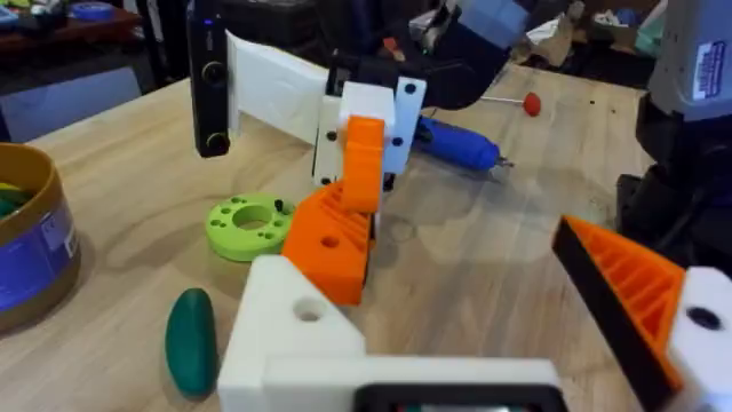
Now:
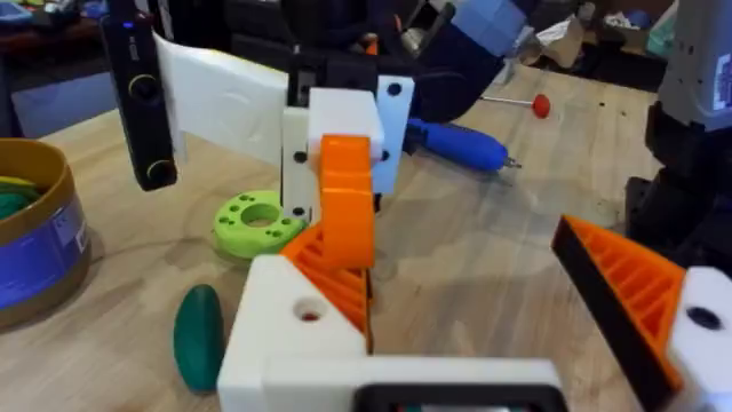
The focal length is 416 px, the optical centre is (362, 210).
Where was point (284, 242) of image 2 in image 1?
[277, 243]
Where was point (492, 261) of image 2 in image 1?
[485, 260]
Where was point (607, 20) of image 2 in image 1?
[596, 18]
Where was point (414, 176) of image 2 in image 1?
[407, 176]
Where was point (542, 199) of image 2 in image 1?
[535, 198]
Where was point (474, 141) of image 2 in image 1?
[466, 140]
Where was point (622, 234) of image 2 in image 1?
[619, 232]
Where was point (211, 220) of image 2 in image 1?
[202, 223]
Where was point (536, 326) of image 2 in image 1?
[531, 324]
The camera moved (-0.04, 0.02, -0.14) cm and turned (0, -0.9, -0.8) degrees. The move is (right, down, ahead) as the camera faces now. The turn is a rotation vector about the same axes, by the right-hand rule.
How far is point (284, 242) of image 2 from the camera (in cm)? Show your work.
In image 1: (277, 243)
Lens distortion: small
Corrected for the turn = (277, 243) rotated by (0, 0.9, 0.8) degrees = (283, 242)
Parallax in x = 283 - 284 = -1 px, too small to triangulate
Estimated depth ≈ 39.1 cm
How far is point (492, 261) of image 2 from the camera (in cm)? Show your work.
In image 1: (485, 260)
Lens distortion: small
Corrected for the turn = (485, 260) rotated by (0, 0.9, 0.8) degrees = (491, 262)
Parallax in x = 491 - 492 = -1 px, too small to triangulate
Estimated depth ≈ 41.4 cm
